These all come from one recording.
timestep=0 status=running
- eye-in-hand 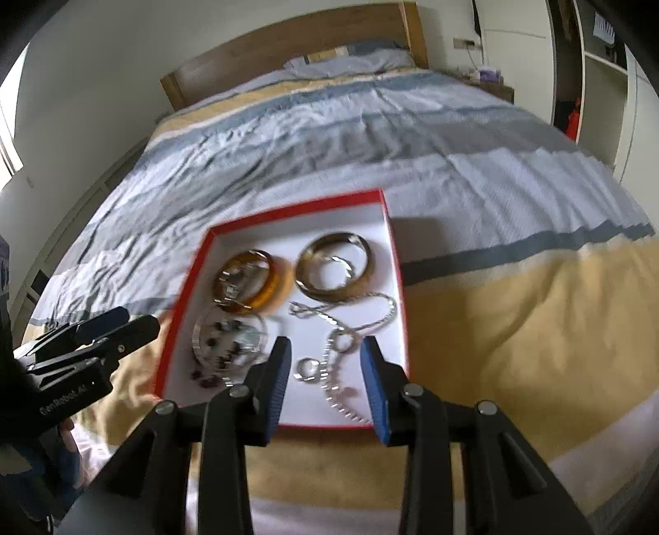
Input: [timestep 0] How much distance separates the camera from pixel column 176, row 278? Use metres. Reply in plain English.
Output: The depth of pixel column 176, row 278 is 0.290 m.
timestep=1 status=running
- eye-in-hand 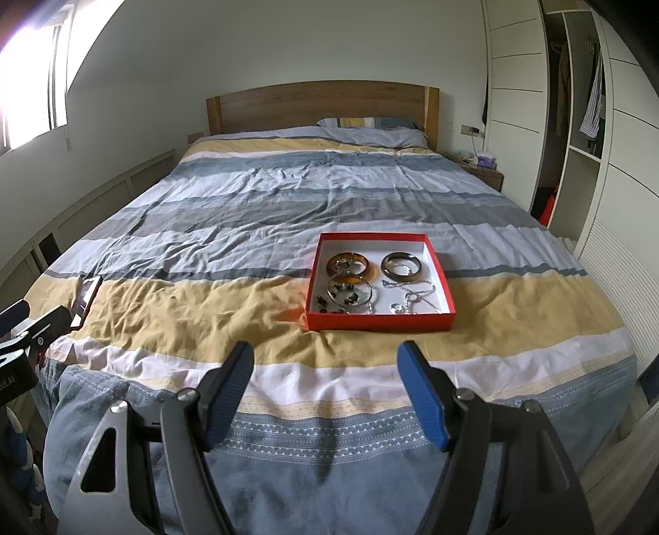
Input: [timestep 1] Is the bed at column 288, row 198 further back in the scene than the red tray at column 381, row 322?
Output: yes
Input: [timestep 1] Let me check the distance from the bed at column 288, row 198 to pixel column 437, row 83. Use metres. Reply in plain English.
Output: From the bed at column 288, row 198 to pixel column 437, row 83 it is 1.783 m.
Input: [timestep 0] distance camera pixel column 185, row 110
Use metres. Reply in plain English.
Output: Along the camera's viewing axis, pixel column 185, row 110 is 1.168 m out.
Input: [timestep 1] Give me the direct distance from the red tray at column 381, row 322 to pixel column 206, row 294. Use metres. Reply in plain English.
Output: Going straight from the red tray at column 381, row 322 to pixel column 206, row 294 covers 0.290 m.
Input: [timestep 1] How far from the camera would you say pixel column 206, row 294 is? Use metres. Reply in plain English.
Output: Pixel column 206, row 294 lies at roughly 0.401 m from the camera.
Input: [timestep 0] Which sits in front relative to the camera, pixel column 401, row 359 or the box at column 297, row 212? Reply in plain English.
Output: Between the box at column 297, row 212 and pixel column 401, row 359, the nearer to the camera turns out to be pixel column 401, row 359.
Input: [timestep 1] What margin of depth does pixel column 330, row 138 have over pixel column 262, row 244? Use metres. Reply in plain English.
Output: Relative to the camera, pixel column 330, row 138 is deeper than pixel column 262, row 244 by 0.954 m.
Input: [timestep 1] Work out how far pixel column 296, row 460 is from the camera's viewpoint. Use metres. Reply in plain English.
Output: The range from the camera to pixel column 296, row 460 is 0.200 m.
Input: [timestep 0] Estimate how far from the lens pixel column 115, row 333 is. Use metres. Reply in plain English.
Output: The z-distance from the camera to pixel column 115, row 333 is 0.114 m.
